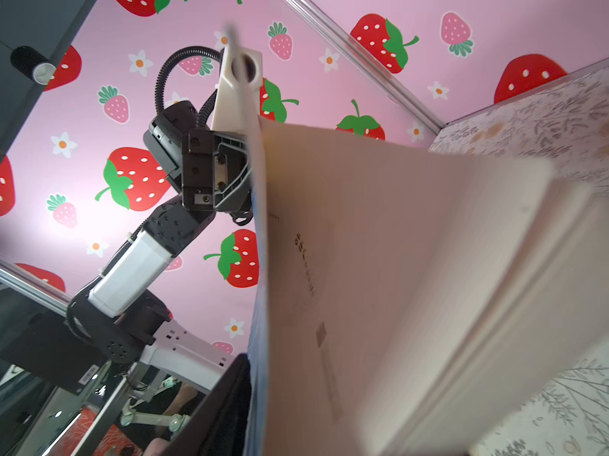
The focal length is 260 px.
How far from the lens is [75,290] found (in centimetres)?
76.6

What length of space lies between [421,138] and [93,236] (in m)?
1.021

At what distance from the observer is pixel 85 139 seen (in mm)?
717

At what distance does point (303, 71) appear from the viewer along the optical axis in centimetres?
74.7

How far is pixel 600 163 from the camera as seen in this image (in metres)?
0.293

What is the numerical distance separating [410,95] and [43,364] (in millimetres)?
1295

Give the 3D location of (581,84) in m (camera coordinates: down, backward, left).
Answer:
(-0.211, -0.379, -0.433)

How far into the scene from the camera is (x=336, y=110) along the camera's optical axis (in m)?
0.769

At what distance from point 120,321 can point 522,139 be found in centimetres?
73.5

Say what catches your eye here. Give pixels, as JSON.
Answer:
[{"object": "pale page block", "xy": [406, 256]}]

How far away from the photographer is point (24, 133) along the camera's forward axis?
70.1 cm

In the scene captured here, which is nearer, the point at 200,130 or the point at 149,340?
the point at 200,130

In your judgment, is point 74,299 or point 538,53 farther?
point 538,53

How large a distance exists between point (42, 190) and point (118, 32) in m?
0.454

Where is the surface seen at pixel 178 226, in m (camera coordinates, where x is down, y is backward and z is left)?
(-0.002, -0.333, 0.159)

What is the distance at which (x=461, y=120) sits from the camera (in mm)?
684

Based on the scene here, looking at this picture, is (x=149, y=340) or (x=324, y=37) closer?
(x=149, y=340)

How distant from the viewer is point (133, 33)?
696 millimetres
